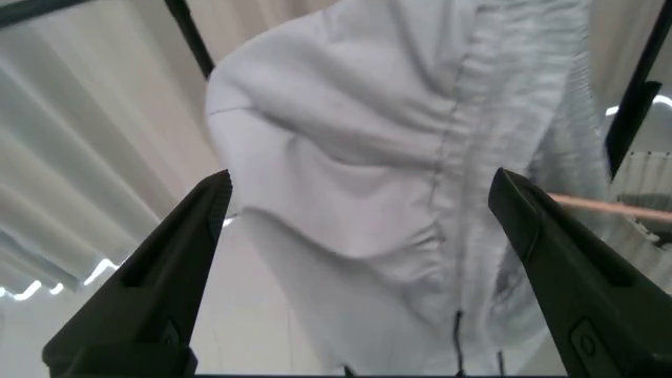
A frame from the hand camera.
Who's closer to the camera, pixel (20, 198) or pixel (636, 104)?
pixel (636, 104)

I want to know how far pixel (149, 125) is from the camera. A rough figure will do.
about 1264 mm

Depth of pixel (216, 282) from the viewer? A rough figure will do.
about 1433 mm

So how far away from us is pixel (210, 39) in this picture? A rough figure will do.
about 1108 mm

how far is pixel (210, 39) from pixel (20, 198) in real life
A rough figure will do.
about 989 mm

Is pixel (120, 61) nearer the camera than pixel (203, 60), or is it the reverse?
pixel (203, 60)

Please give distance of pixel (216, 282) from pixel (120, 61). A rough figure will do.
about 900 mm

